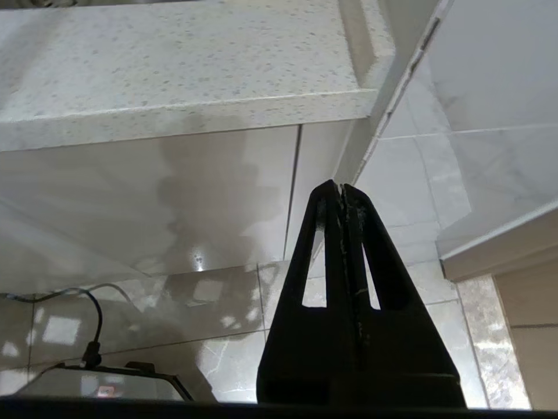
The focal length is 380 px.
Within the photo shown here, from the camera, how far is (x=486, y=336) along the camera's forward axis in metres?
0.98

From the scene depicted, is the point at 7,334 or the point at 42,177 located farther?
the point at 7,334

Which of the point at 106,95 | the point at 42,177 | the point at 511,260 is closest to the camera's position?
the point at 106,95

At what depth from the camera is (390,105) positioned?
0.29 metres

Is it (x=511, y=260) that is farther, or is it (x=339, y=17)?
(x=511, y=260)

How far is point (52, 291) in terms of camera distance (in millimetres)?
1088

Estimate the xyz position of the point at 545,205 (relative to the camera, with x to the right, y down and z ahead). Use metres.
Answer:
(0.475, -0.007, 0.637)

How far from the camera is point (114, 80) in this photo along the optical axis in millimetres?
287

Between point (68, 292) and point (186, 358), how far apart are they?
38.7 centimetres

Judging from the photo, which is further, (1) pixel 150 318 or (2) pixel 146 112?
(1) pixel 150 318

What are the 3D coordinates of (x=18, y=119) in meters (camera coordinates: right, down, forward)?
(-0.182, -0.063, 0.277)

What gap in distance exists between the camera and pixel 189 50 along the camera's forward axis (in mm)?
294

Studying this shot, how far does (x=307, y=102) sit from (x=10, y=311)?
1.18 meters

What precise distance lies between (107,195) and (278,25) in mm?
307

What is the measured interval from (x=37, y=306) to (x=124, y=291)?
24.5cm

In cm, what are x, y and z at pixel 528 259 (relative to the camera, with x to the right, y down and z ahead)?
(51.8, 10.5, 74.6)

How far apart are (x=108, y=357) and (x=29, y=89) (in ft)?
3.21

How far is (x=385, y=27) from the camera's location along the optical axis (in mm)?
256

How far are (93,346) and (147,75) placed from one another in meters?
0.85

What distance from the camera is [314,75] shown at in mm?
286

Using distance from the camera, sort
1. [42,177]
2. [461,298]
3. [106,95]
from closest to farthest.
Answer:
[106,95] → [42,177] → [461,298]

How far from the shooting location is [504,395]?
0.96 metres

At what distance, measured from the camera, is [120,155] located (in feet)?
1.25
